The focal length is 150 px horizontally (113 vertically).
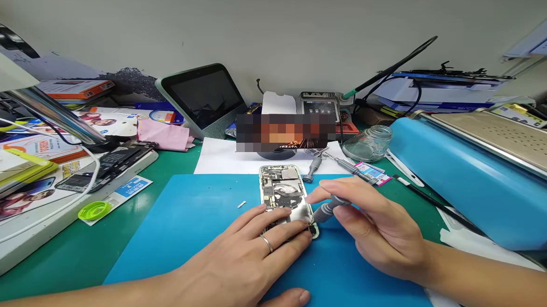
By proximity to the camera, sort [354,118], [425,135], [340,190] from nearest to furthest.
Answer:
[340,190] < [425,135] < [354,118]

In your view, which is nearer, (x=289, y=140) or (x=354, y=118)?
(x=289, y=140)

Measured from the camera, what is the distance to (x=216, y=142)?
30.1 cm

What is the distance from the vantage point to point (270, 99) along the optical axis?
13.71 inches

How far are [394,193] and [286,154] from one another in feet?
0.661

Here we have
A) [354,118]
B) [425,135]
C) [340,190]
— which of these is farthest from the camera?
[354,118]

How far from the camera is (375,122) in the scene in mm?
387

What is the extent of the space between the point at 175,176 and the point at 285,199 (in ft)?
0.640

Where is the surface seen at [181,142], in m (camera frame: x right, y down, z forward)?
(-0.188, -0.029, 0.294)

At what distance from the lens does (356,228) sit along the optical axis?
12.9cm

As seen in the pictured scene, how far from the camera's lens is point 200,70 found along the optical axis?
272 mm

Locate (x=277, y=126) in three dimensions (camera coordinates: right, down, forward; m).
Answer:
(0.007, -0.068, 0.282)

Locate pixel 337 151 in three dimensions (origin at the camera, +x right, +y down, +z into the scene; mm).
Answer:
(140, -7, 328)

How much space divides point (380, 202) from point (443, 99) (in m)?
0.436

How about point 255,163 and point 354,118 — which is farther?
point 354,118

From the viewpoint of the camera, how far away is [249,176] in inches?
10.32

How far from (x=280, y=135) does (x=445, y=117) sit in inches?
11.06

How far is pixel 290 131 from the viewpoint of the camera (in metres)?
0.284

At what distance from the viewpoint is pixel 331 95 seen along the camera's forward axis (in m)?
0.314

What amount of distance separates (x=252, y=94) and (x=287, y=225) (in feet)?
1.391

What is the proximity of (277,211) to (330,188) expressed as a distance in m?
0.096

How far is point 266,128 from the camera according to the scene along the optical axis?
282 millimetres

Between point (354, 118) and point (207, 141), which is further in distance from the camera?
point (354, 118)
